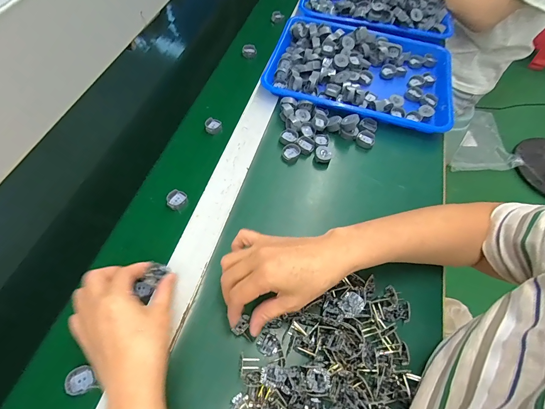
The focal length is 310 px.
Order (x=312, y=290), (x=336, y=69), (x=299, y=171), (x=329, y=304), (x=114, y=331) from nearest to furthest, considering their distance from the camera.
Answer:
(x=114, y=331)
(x=312, y=290)
(x=329, y=304)
(x=299, y=171)
(x=336, y=69)

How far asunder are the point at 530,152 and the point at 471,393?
5.662ft

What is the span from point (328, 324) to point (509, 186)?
1514 mm

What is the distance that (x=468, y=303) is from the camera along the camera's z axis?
0.54 m

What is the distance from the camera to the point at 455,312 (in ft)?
1.67

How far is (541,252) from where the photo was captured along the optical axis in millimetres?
298

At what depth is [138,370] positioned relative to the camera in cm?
25.3

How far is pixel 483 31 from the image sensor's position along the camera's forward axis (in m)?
0.75

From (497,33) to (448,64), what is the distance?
27.5 cm

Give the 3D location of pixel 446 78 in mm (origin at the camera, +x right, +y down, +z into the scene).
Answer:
(328, -238, 596)

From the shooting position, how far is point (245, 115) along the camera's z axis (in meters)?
0.53

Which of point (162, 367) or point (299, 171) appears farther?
point (299, 171)

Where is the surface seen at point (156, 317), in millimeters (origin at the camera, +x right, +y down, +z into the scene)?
(-112, 108, 293)

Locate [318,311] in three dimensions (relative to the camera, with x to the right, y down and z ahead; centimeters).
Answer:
(5.4, 12.8, 37.2)

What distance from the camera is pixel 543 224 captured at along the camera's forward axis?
0.31 meters

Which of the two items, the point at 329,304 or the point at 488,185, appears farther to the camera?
the point at 488,185

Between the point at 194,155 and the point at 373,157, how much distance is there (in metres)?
0.35

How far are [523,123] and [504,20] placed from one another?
89.4 cm

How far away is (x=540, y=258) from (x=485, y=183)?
1.37 metres

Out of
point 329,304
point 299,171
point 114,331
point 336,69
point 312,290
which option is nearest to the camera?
point 114,331

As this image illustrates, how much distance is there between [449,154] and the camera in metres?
1.47

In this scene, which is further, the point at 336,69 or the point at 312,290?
the point at 336,69

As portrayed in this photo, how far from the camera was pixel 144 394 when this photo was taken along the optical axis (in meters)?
0.25
